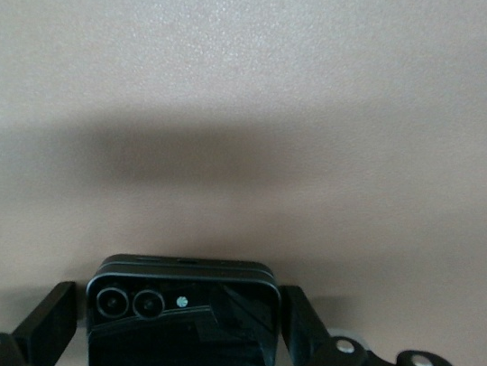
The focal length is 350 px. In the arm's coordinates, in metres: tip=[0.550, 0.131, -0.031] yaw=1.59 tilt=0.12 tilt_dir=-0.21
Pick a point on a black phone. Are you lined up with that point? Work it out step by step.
Black phone: pixel (163, 314)
Going straight down, the gripper lands at: (179, 291)
Offset right in the image ≈ -0.002 m
Offset up in the image ≈ 0.014 m, ignoring height (the point only appears below the landing spot because of the viewpoint)
Image right, in the arm's axes = (cos(yaw), sin(yaw)) = (cos(1.59), sin(1.59)) = (-0.019, 1.000)
Image up, in the arm's axes = (-sin(yaw), cos(yaw)) = (-1.000, -0.019)
Move = offset right · image right + offset up · image up = -0.002 · (-0.019, 1.000) + 0.014 · (-1.000, -0.019) = (-0.014, -0.002) m
Goal = tip + move = (0.550, 0.131) + (-0.014, -0.002) = (0.536, 0.129) m
Length of the move = √((-0.014)² + (-0.002)²) = 0.014 m
Lined up (within 0.02 m)? 0.014 < 0.02, so yes
